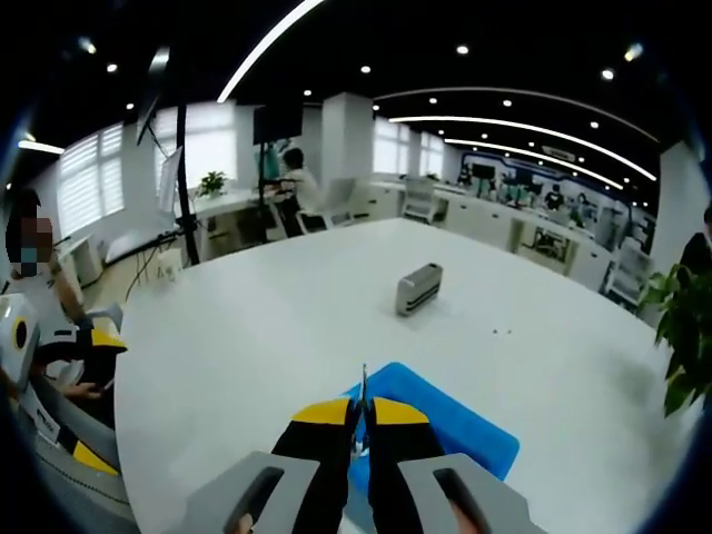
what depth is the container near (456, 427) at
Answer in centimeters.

19.1 centimeters

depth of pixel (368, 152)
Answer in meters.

4.025 meters

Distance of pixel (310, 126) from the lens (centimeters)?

404.2 centimeters

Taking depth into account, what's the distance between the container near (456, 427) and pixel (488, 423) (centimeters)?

3.7 centimeters

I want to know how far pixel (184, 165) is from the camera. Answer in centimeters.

56.4 centimeters

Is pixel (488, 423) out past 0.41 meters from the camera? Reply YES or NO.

NO

